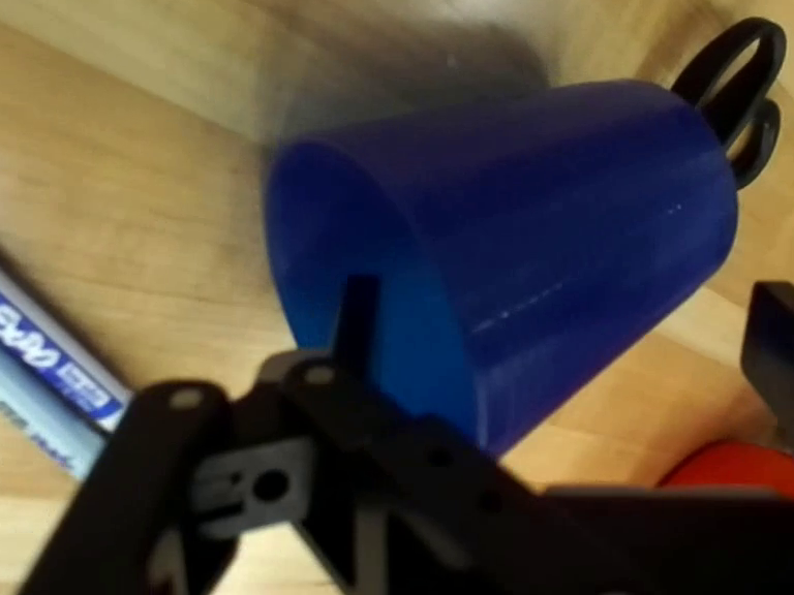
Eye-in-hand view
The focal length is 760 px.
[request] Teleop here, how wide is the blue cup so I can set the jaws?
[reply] For the blue cup, the width is 2.8 inches.
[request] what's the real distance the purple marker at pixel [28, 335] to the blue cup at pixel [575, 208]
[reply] The actual distance between the purple marker and the blue cup is close to 4.6 inches.
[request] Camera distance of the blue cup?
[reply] The range from the camera to the blue cup is 6.0 inches.
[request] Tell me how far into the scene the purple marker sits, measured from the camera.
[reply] The camera is separated from the purple marker by 6.2 inches.
